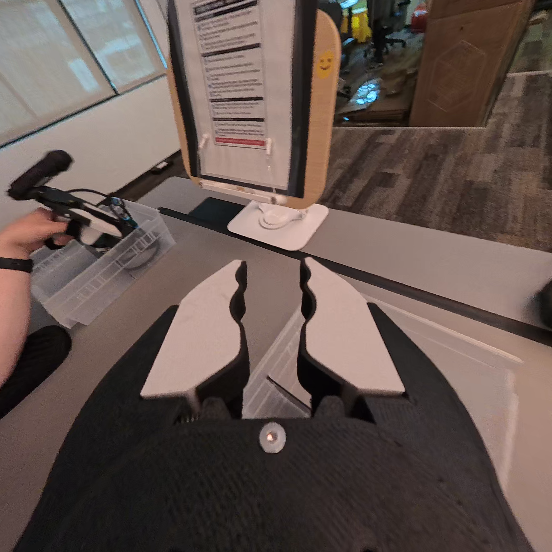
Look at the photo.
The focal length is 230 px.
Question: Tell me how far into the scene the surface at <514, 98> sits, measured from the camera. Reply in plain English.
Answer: I'd estimate 2.16 m.

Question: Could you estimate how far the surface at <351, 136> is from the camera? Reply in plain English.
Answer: About 2.38 m from the camera.

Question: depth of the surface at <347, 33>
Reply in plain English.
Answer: Around 3.83 m.

